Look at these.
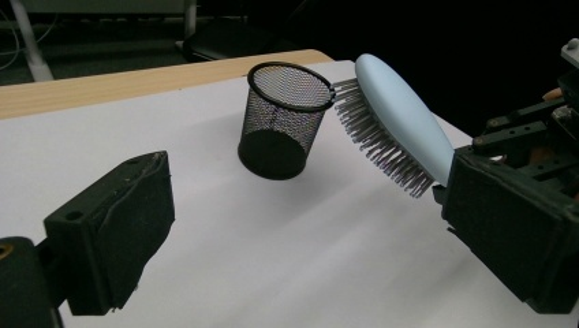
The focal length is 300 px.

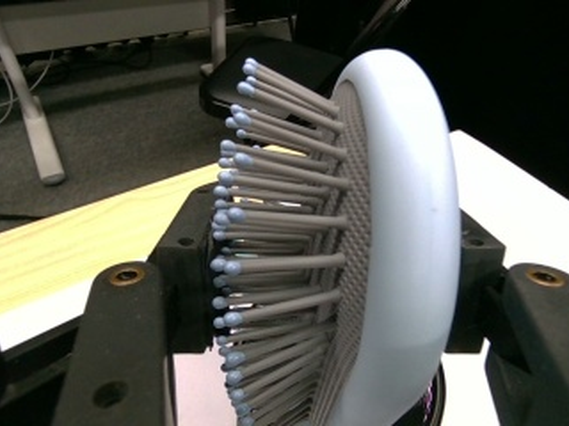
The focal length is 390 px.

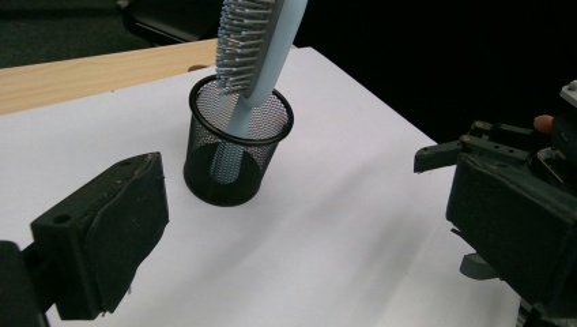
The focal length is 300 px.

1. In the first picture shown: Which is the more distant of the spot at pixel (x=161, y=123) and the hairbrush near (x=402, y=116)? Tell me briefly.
Looks like the spot at pixel (x=161, y=123).
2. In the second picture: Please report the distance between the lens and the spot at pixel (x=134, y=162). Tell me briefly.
Close to 131.7 cm.
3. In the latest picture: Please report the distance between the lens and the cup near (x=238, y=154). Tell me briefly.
It's about 24.3 cm away.
